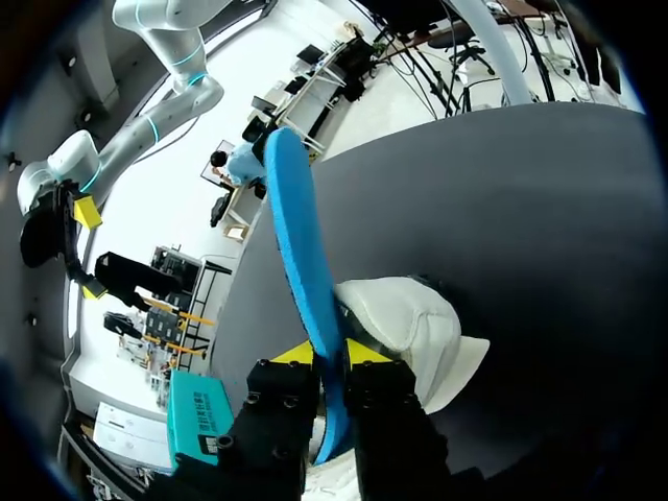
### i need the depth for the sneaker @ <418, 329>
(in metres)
The range from the camera to the sneaker @ <418, 329> is 0.103 m.

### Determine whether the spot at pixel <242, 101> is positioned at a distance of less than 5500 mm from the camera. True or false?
True

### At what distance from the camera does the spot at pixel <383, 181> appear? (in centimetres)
The camera is separated from the spot at pixel <383, 181> by 31.3 cm.

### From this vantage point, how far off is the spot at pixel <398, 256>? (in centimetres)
The camera is separated from the spot at pixel <398, 256> by 24.3 cm.

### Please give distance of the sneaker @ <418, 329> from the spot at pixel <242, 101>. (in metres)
Straight-line distance, the sneaker @ <418, 329> to the spot at pixel <242, 101>: 3.711 m.

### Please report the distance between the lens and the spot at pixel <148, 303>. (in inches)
The spot at pixel <148, 303> appears at a camera distance of 56.1 in.

